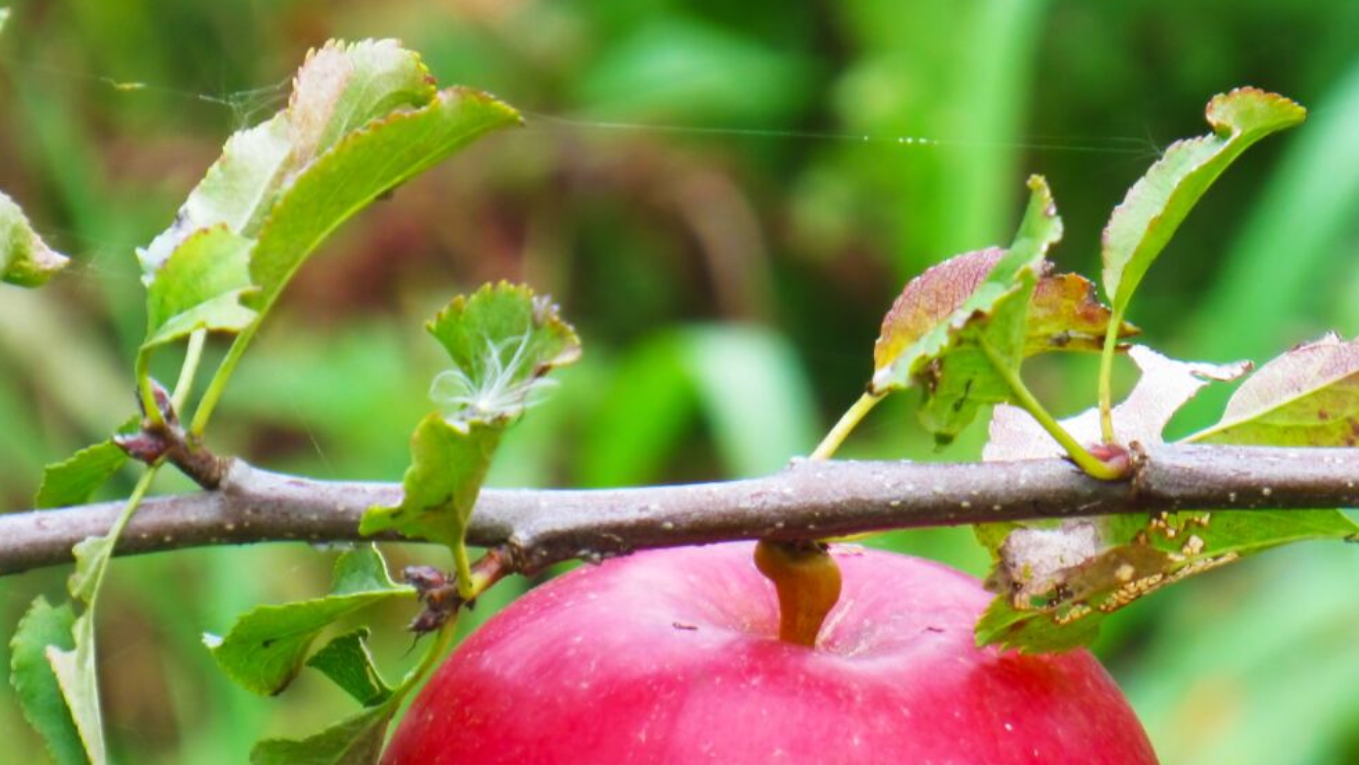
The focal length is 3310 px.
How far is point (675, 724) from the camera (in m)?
0.308
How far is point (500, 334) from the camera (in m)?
0.297
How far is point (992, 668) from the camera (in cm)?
31.8
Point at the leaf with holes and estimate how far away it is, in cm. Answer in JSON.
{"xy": [1136, 568], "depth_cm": 30.0}
